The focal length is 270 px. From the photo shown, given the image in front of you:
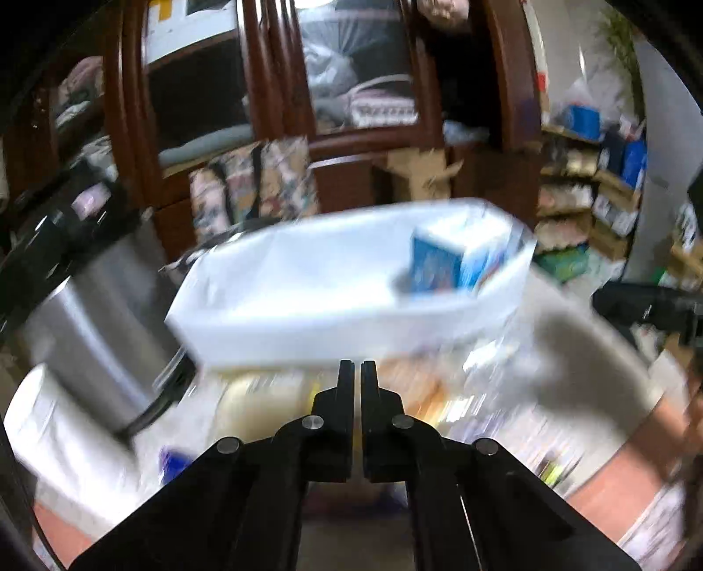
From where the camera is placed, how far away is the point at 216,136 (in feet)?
1.697

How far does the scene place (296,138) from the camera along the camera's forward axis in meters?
0.438

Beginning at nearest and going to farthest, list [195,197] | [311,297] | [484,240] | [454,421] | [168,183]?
[454,421] < [484,240] < [311,297] < [195,197] < [168,183]

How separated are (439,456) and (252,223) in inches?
19.57

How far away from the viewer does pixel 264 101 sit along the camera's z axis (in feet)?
1.530

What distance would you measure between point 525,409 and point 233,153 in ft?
1.959

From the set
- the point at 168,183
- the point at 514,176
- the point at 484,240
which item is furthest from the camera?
the point at 514,176

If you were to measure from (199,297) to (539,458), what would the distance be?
0.332 m

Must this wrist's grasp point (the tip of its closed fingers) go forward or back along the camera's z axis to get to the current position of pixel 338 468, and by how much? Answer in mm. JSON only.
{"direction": "back", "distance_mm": 62}

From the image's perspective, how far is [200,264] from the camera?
0.846 ft

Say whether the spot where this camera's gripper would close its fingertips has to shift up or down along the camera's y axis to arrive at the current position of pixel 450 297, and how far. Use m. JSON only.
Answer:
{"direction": "up", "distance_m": 0.036}

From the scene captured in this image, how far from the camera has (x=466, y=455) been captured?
0.067 m

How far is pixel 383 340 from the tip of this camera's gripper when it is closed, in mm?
78

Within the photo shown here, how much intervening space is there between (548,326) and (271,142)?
0.524 metres

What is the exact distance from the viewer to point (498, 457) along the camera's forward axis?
6.2 centimetres

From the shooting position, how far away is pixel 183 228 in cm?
58.1

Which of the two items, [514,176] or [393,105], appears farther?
[514,176]

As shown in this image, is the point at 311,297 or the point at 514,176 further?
the point at 514,176

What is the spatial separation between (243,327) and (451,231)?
0.202m

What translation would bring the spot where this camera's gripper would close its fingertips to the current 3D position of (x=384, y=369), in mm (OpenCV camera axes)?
(23, 20, 77)

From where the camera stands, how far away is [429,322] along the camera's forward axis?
7.79 inches

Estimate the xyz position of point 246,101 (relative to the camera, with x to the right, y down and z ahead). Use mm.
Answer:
(-259, -467, 473)

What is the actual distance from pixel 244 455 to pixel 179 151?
2.425 feet

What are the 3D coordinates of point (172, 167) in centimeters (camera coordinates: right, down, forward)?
(-47.0, -33.9, 51.6)

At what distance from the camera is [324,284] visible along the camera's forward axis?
0.334 metres

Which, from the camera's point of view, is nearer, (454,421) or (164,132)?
(454,421)

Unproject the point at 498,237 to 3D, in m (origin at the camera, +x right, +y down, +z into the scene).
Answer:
(0.136, -0.059, 0.229)
